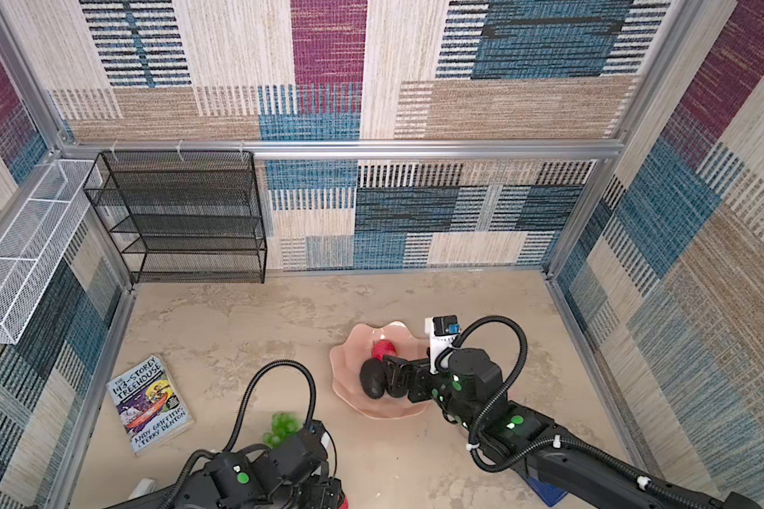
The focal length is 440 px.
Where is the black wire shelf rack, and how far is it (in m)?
(175, 217), 1.129 m
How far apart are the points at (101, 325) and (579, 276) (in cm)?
124.8
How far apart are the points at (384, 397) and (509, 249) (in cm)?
58.9
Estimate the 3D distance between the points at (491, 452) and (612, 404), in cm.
61.3
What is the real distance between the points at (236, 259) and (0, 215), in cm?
55.4
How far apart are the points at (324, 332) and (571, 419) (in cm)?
58.5
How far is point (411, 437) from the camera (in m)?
0.93
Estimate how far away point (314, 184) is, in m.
1.07
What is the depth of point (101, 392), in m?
1.03
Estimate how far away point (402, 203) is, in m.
1.11
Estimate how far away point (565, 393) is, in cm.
99.1
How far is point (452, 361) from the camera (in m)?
0.62
